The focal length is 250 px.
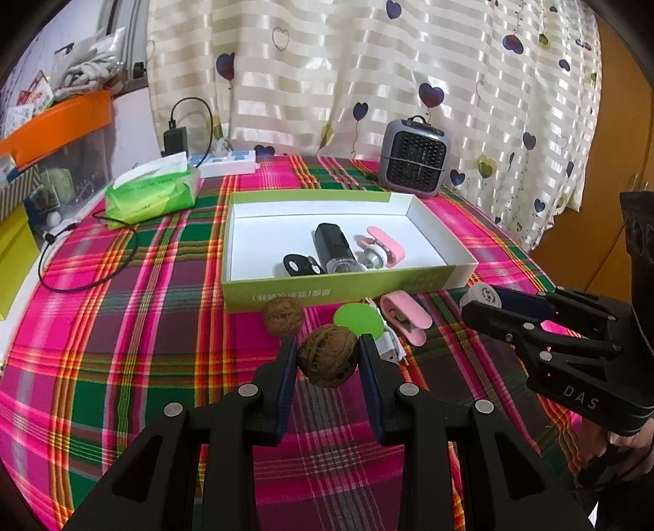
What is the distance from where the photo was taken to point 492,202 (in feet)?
2.187

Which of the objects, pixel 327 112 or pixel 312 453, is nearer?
pixel 312 453

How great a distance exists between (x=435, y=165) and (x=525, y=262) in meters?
0.227

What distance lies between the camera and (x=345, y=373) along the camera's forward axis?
0.108m

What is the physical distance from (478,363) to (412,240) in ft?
0.566

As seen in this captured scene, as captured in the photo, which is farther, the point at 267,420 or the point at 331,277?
the point at 331,277

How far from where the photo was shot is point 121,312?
0.165 metres

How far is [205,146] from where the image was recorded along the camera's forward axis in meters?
0.431

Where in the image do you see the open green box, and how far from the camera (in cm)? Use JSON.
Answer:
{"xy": [327, 292], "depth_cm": 19.3}

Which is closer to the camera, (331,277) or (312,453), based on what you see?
(312,453)

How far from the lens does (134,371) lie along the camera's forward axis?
133 millimetres

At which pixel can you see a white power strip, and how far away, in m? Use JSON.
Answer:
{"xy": [227, 162], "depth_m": 0.382}

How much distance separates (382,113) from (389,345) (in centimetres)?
52.1

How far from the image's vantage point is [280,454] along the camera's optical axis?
118mm

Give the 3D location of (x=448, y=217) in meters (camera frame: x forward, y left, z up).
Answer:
(0.383, -0.205, 0.101)

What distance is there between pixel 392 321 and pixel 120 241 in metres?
0.320

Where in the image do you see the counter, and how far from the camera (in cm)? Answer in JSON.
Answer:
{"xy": [123, 367], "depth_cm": 13.2}

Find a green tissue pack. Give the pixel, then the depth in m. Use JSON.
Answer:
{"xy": [153, 194], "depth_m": 0.260}

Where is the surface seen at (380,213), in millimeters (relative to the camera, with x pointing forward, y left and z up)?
(331, -73, 87)

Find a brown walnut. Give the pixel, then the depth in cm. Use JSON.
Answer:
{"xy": [327, 360], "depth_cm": 10.6}

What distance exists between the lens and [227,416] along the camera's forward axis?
0.207 ft

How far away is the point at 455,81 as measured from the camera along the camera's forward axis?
15.71 inches

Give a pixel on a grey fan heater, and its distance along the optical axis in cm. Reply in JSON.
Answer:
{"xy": [414, 157], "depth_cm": 37.3}
